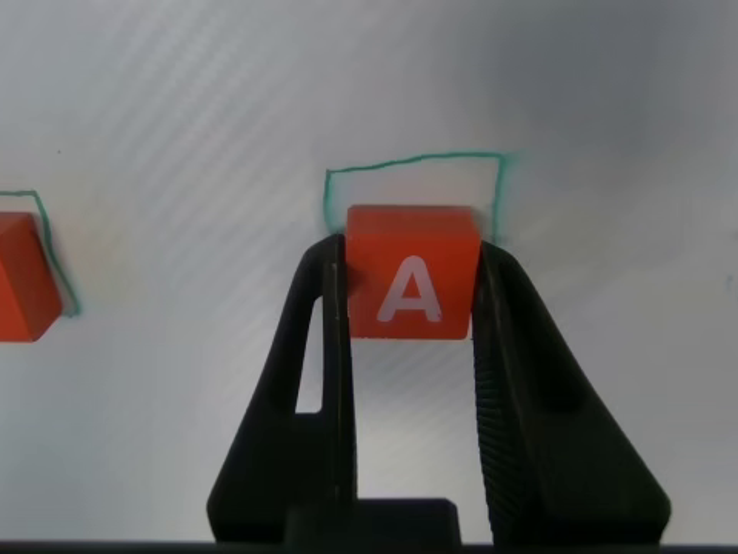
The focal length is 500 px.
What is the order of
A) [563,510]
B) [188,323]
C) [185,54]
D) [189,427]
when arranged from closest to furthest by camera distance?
1. [563,510]
2. [185,54]
3. [188,323]
4. [189,427]

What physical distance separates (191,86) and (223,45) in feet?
0.038

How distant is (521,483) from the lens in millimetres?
72

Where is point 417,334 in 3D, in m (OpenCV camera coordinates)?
(0.012, 0.014, 0.120)

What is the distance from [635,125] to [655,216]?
1.00 inches

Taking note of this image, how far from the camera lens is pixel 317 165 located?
11.7 cm

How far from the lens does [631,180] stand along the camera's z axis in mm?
121

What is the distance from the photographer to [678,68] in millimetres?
108

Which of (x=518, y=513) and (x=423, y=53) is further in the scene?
(x=423, y=53)

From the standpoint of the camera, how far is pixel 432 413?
0.518ft

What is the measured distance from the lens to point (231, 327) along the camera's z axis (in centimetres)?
13.9

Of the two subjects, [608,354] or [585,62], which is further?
[608,354]

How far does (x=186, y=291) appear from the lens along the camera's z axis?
133 millimetres

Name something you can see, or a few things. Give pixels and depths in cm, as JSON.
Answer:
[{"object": "block", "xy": [409, 273], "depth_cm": 11.1}, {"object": "teal square", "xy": [415, 162], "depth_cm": 11.7}]

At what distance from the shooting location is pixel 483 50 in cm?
10.5

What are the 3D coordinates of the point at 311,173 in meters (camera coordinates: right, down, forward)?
(-0.014, -0.025, 0.118)

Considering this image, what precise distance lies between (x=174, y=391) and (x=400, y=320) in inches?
3.07

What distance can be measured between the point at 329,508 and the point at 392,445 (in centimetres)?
10.6
